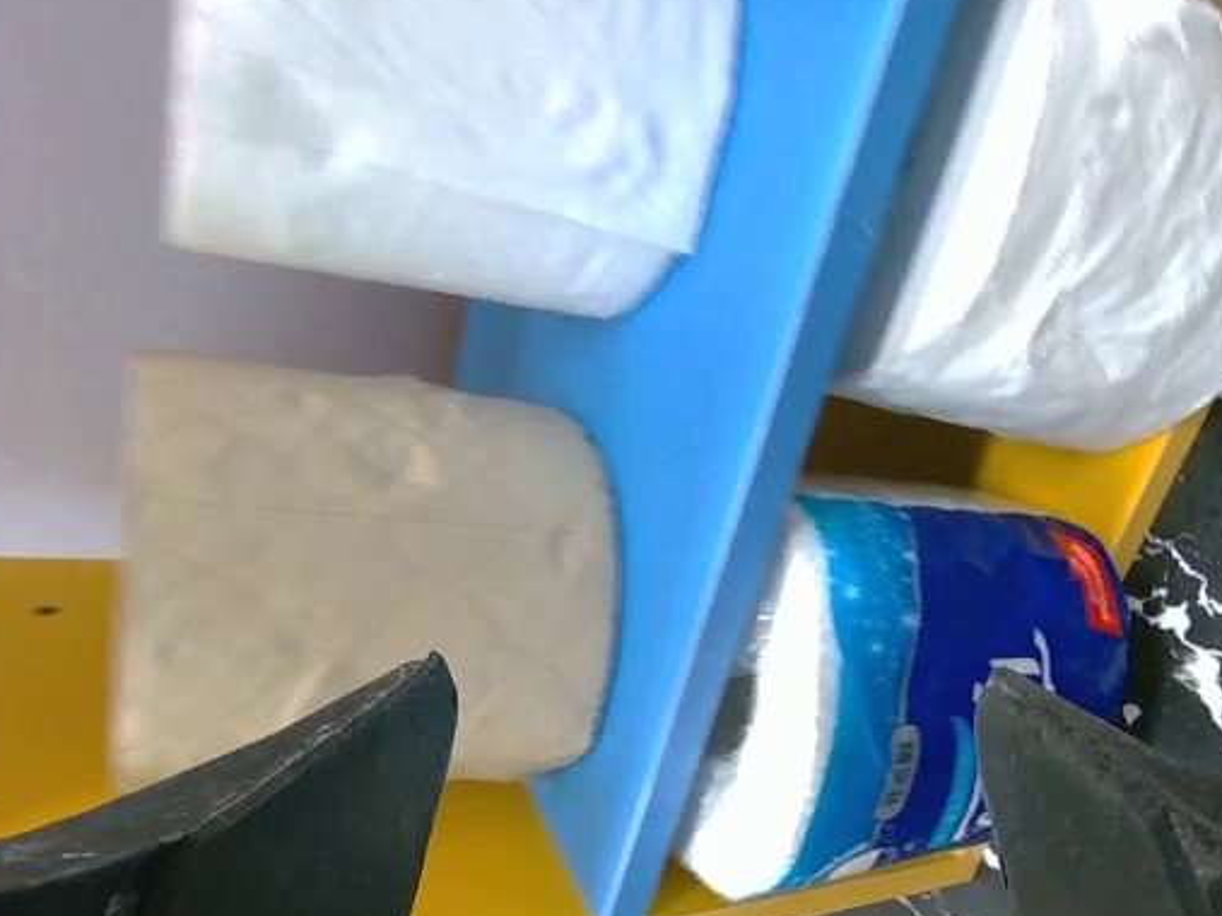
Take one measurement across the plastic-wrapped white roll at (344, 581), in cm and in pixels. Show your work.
Real size: about 10.4 cm
Endpoints: (124, 571), (618, 594)
Size in pixels = sqrt((618 - 124)^2 + (594 - 571)^2) = 495 px
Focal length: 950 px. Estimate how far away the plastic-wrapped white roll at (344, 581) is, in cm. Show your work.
Distance = focal length * real size / size in pixels = 950 * 10.4 / 495 = 20.0 cm
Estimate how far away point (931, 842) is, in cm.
24.1
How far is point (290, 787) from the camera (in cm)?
9.6
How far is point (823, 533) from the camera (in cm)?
21.3
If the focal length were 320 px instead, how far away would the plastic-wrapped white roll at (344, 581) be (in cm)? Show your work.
Distance = focal length * real size / size in pixels = 320 * 10.4 / 495 = 6.7 cm
